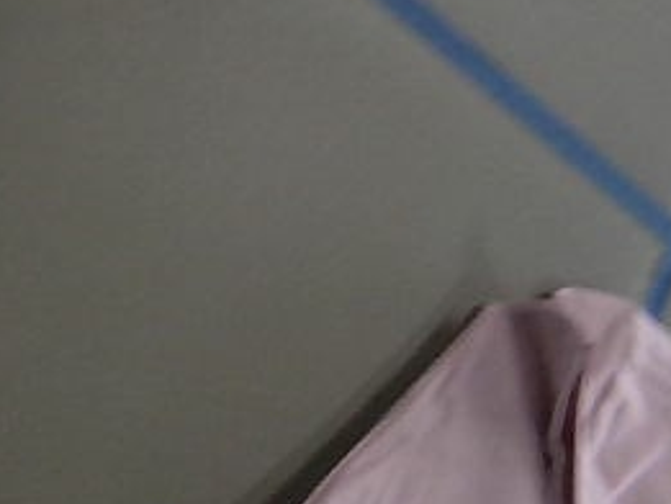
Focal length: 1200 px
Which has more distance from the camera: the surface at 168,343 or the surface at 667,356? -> the surface at 667,356
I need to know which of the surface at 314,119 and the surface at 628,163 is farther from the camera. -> the surface at 628,163
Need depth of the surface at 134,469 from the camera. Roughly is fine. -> 285 millimeters
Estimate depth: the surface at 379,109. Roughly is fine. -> 320 millimeters
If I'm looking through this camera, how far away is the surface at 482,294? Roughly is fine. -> 346 millimeters
